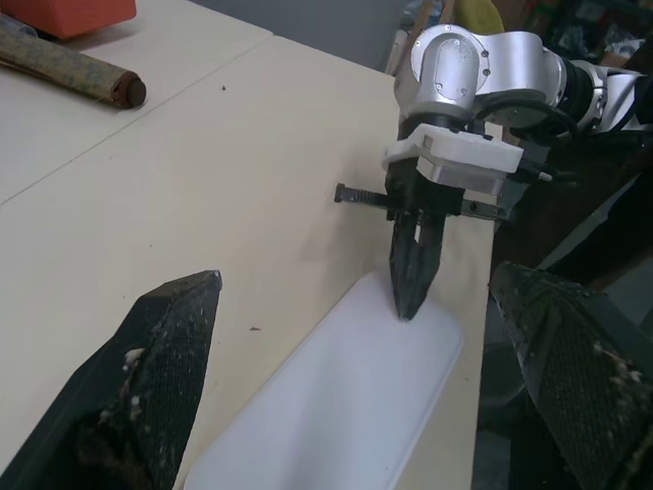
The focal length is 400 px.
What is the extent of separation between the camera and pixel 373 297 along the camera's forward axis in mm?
318

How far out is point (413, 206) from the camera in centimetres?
28.0

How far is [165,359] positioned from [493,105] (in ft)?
0.975

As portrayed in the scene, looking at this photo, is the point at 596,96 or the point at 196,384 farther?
the point at 596,96

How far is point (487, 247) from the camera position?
418mm

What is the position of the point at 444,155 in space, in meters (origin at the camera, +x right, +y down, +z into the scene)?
(0.064, -0.051, 0.221)

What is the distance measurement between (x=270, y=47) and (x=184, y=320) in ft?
2.125

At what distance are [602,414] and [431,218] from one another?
0.231 m

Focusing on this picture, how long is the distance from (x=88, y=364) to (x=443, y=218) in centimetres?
26.3

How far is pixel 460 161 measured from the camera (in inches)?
8.68

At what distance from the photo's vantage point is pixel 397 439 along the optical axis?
0.245 metres

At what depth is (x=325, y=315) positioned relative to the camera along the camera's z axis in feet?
0.986

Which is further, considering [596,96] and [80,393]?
[596,96]

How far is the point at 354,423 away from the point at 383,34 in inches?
35.46

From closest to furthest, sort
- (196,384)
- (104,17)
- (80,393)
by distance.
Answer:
(80,393) < (196,384) < (104,17)

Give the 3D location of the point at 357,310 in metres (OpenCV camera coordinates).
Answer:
(0.022, 0.047, 0.306)

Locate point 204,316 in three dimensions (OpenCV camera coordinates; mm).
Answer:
(-28, 15, 90)

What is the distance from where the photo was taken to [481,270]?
1.288 feet

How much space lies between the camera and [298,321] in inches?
11.43

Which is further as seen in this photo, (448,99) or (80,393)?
(448,99)

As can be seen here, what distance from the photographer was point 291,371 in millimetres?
260

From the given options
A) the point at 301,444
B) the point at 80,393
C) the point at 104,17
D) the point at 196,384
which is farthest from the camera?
the point at 104,17

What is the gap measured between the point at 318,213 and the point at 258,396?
0.185 meters
